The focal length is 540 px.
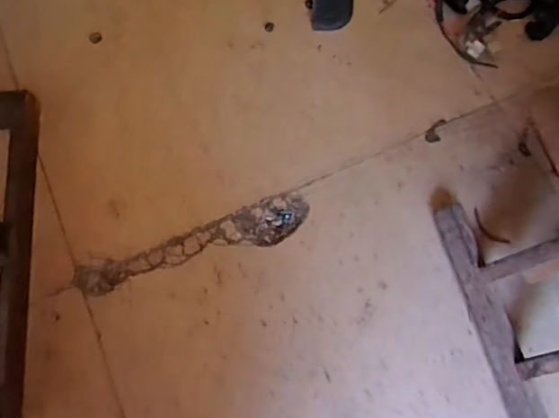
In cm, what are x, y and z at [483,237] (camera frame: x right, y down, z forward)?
(25.8, 3.6, 67.3)

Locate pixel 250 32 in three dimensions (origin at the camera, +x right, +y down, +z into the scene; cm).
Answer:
(-4.3, -26.0, 78.6)

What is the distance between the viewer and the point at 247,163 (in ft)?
2.371

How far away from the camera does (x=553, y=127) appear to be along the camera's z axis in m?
0.393

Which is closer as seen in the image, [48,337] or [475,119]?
[48,337]

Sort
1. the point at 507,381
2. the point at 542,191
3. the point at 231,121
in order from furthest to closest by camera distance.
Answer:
the point at 231,121, the point at 542,191, the point at 507,381

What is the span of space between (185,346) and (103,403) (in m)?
0.111

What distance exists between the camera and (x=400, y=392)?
627mm

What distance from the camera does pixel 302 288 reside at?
66.4 centimetres

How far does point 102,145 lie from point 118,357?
28.4 centimetres

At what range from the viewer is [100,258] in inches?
27.18

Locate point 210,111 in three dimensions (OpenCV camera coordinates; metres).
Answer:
(-0.096, -0.136, 0.749)

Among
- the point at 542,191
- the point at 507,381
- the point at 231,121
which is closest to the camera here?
the point at 507,381

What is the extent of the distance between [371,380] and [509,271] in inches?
7.93

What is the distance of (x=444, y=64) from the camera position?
740mm

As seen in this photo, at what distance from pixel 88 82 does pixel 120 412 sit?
0.449 meters

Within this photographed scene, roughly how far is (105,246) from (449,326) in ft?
1.445

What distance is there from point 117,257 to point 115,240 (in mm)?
23

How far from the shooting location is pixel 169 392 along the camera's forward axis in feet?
2.064

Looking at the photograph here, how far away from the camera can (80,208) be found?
710 mm

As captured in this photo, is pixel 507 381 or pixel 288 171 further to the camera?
pixel 288 171

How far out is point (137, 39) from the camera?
792 millimetres
